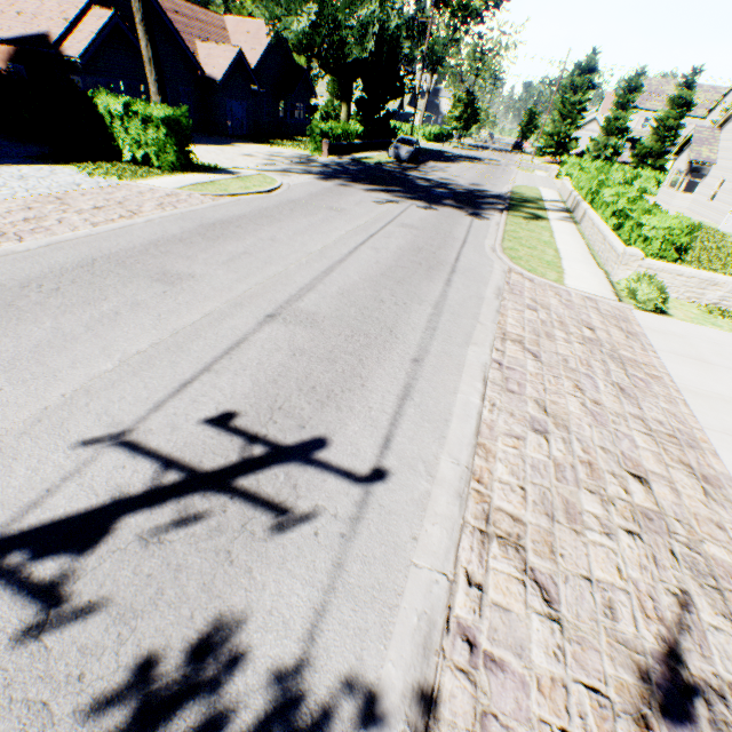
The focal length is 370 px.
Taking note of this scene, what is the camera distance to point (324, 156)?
25031 millimetres

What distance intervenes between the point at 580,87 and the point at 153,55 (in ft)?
168

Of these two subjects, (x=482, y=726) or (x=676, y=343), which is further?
(x=676, y=343)

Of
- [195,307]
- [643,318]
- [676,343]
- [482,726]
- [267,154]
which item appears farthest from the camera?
[267,154]

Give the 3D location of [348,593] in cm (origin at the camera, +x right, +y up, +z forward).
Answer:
(-14, -185, 298)

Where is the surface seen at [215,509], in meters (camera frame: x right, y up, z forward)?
(-1.41, -1.34, 3.42)

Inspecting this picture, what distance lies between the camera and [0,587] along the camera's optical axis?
2.71 m

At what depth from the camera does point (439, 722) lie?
7.93 ft

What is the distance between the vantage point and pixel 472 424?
15.9 feet

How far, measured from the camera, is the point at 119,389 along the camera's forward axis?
14.9 ft

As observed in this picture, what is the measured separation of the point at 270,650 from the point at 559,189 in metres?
31.6

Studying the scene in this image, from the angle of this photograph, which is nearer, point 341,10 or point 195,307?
point 195,307

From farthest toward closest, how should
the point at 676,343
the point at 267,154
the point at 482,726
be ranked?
the point at 267,154, the point at 676,343, the point at 482,726

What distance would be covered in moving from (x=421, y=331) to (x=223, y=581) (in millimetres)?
5017

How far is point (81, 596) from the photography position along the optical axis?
2732 millimetres

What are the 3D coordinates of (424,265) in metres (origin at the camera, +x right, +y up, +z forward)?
(1.57, 2.66, 9.73)

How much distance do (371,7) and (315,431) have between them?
107ft

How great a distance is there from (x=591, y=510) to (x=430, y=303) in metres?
4.96

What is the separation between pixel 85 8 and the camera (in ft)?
58.2

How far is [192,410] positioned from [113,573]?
1.88 meters

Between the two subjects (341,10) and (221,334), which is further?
(341,10)

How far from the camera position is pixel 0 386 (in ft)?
14.1

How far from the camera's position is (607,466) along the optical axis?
14.8ft
